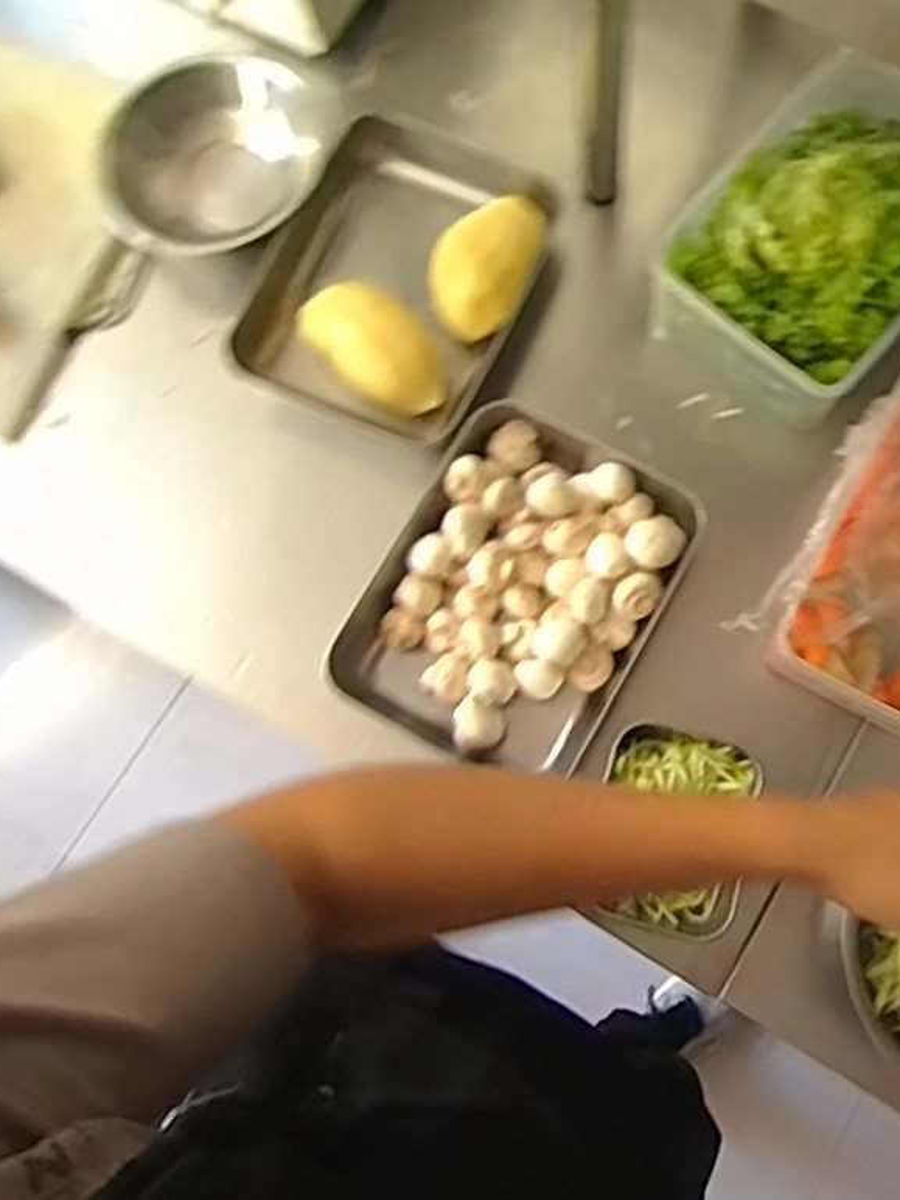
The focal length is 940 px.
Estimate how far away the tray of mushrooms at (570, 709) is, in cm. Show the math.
Opposite edges: (602, 441), (433, 746)
True size ≈ 26.3 cm
Size in pixels = √((602 - 433)² + (746 - 441)²) = 349 px
Distance = focal length · true size / size in pixels = 940 · 26.3 / 349 = 70.8 cm
